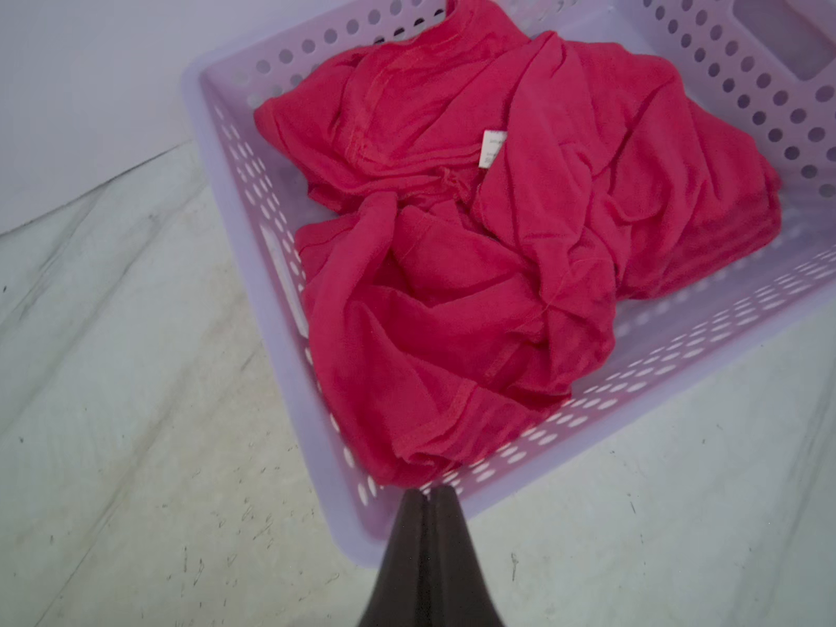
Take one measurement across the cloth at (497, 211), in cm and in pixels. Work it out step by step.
Physical size ≈ 22.3 cm
Edge pixels: (386, 44), (600, 366)
Apparent size = √((600 - 386)² + (366 - 44)²) = 387 px
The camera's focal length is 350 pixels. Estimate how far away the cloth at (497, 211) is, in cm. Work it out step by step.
Distance from the camera = focal length · physical size / apparent size = 350 · 22.3 / 387 = 20.2 cm
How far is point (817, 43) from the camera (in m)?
0.20
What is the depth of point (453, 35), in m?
0.23
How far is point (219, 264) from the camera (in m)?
0.26
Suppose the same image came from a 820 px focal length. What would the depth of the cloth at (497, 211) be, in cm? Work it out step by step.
Distance from the camera = focal length · physical size / apparent size = 820 · 22.3 / 387 = 47.3 cm
